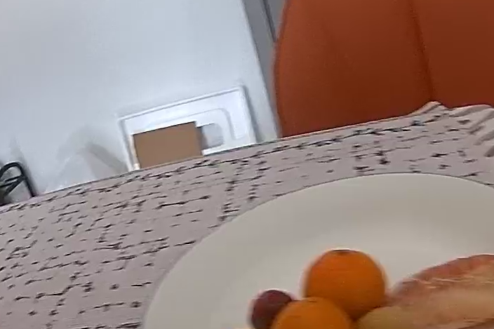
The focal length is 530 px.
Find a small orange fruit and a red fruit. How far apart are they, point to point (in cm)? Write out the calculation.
Small orange fruit: at (346, 279), depth ≈ 24.5 cm
Red fruit: at (261, 313), depth ≈ 25.9 cm
Gap in the image plane ≈ 4.4 cm
Depth gap = 25.9 - 24.5 = 1.4 cm
Distance = sqrt(gap in the image plane^2 + depth gap^2) = sqrt(4.4^2 + 1.4^2) = 4.6 cm
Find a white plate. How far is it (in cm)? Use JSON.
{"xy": [412, 222], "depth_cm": 30.0}
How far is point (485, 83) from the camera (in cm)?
73.4
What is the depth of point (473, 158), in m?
0.392
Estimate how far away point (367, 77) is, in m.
0.738
